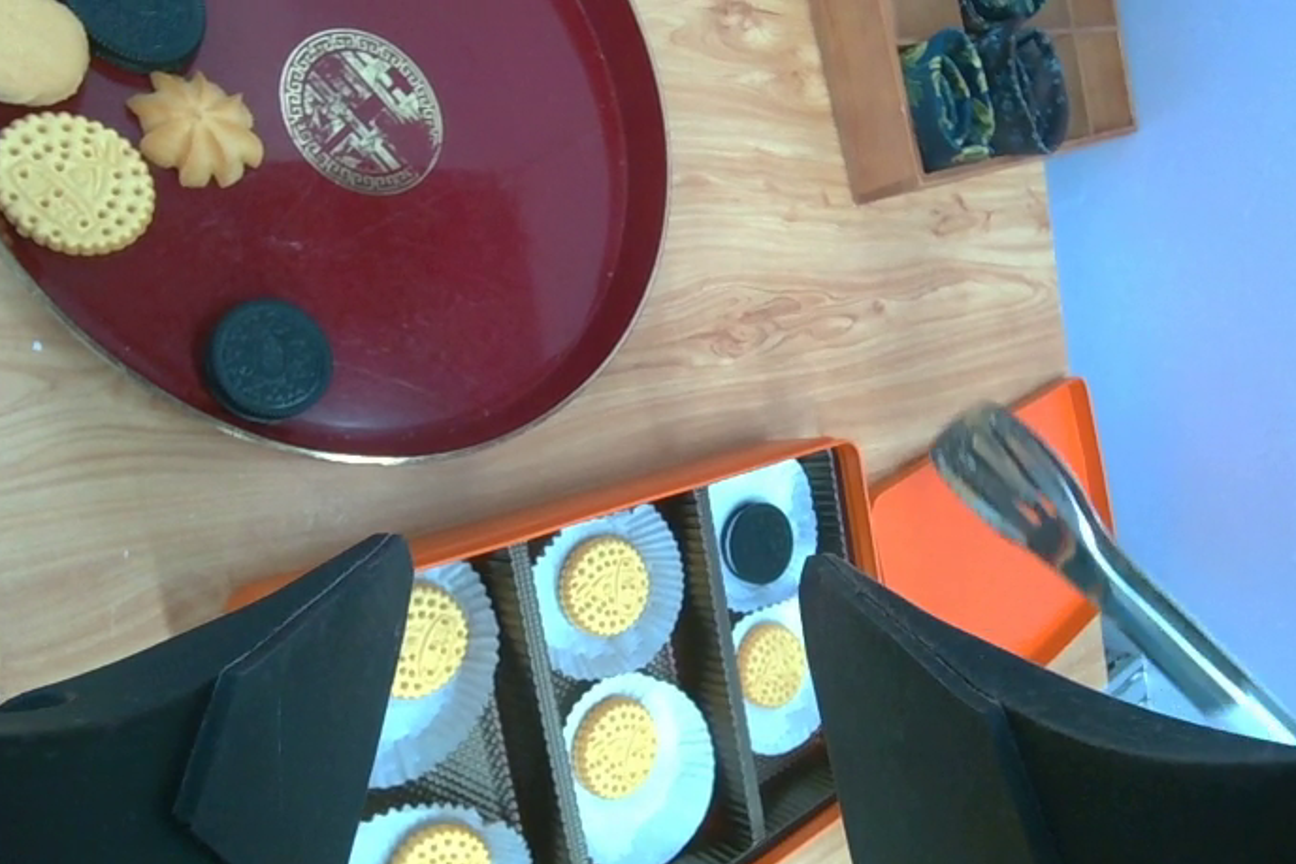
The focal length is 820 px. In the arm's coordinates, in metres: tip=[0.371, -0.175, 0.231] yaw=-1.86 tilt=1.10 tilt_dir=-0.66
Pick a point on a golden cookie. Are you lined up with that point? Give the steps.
Golden cookie: pixel (70, 176)
Going straight down, the gripper lands at: (294, 545)
Error right in the image ≈ -0.087 m
Error up in the image ≈ 0.124 m
Image right, in the arm's axes = (cos(yaw), sin(yaw)) = (cos(-1.86), sin(-1.86)) = (-0.285, -0.958)
Image up, in the arm's axes = (-sin(yaw), cos(yaw)) = (0.958, -0.285)
Move = error right × image right + error up × image up = -0.087 × (-0.285, -0.958) + 0.124 × (0.958, -0.285) = (0.144, 0.048) m
New position = tip + move = (0.371, -0.175) + (0.144, 0.048) = (0.515, -0.127) m
Distance to move = √(0.144² + 0.048²) = 0.152 m
Lined up (within 0.02 m)? 0.152 ≥ 0.02, so no
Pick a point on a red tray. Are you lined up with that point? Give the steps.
Red tray: pixel (469, 273)
Going straight down, the gripper lands at: (294, 545)
Error right in the image ≈ 0.069 m
Error up in the image ≈ 0.126 m
Image right, in the arm's axes = (cos(yaw), sin(yaw)) = (cos(-1.86), sin(-1.86)) = (-0.285, -0.958)
Image up, in the arm's axes = (-sin(yaw), cos(yaw)) = (0.958, -0.285)
Move = error right × image right + error up × image up = 0.069 × (-0.285, -0.958) + 0.126 × (0.958, -0.285) = (0.101, -0.102) m
New position = tip + move = (0.371, -0.175) + (0.101, -0.102) = (0.472, -0.277) m
Distance to move = √(0.101² + (-0.102)²) = 0.144 m
Lined up (within 0.02 m)? 0.144 ≥ 0.02, so no
